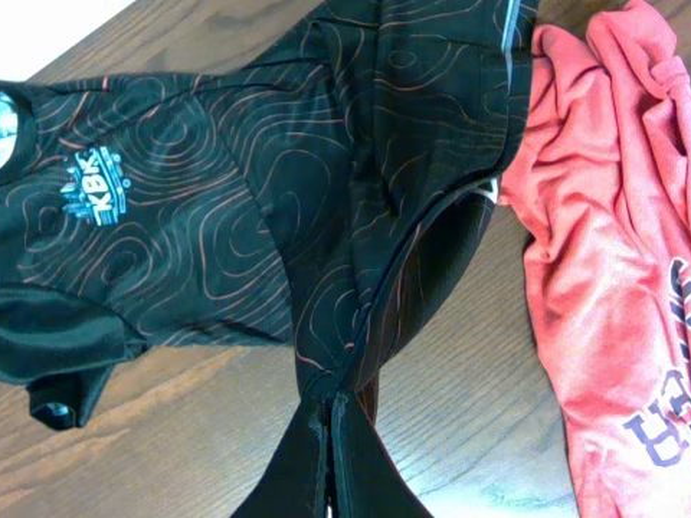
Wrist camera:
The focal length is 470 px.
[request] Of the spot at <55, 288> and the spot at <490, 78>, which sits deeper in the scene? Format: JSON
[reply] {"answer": "spot at <55, 288>"}
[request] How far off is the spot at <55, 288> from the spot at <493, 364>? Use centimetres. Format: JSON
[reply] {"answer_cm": 38.1}
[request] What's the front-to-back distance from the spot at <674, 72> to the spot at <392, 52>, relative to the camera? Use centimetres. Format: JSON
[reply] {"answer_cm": 6.9}
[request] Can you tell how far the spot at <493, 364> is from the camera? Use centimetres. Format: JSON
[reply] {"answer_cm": 36.7}
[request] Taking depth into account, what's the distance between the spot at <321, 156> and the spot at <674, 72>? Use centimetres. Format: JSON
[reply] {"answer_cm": 24.5}
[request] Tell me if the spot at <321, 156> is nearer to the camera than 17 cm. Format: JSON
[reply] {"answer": false}
